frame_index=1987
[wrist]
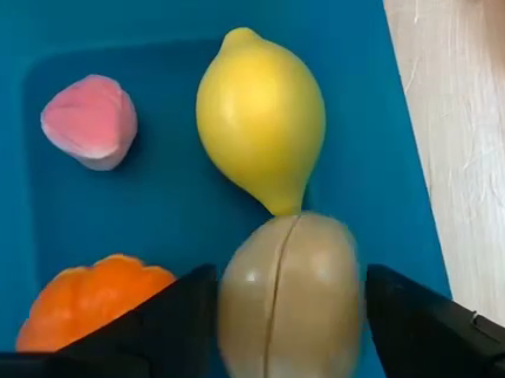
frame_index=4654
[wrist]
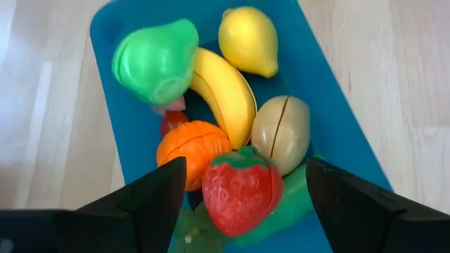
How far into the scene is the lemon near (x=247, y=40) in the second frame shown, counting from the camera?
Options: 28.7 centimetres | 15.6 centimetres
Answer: 15.6 centimetres
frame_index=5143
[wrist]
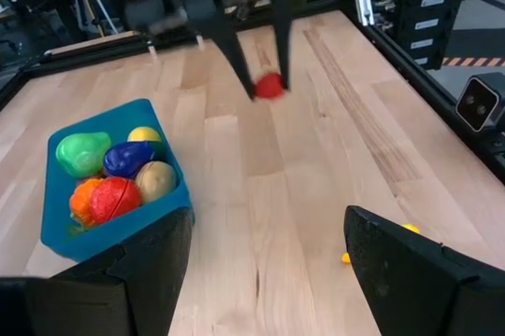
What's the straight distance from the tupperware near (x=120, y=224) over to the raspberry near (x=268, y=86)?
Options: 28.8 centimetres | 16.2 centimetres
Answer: 16.2 centimetres
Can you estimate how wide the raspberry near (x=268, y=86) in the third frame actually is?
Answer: 2.3 centimetres
